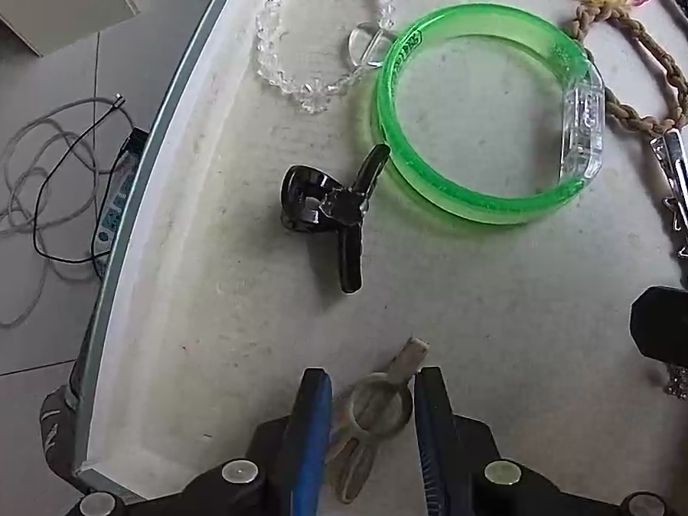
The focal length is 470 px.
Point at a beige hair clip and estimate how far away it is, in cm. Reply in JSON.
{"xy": [373, 411], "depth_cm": 13.4}
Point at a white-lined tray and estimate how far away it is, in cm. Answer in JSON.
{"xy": [154, 168], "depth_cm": 12.1}
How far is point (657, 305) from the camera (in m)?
0.109
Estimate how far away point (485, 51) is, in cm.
15.5
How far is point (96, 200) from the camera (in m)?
0.745
